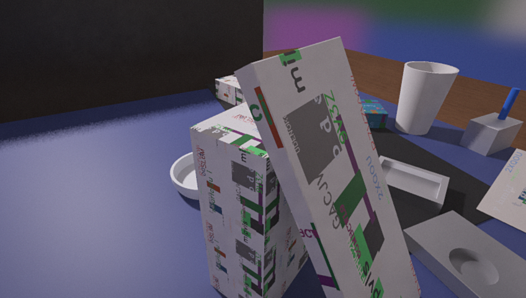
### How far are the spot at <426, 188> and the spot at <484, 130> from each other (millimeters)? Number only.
166

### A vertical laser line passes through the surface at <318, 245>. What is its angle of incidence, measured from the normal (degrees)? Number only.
90

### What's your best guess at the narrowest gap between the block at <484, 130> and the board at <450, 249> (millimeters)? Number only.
189

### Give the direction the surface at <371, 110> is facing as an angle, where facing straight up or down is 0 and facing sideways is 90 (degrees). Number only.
1

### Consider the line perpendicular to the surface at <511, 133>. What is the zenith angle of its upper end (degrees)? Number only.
90

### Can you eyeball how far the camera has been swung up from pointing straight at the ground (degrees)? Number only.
59

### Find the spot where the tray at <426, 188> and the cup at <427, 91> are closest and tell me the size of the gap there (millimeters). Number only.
127

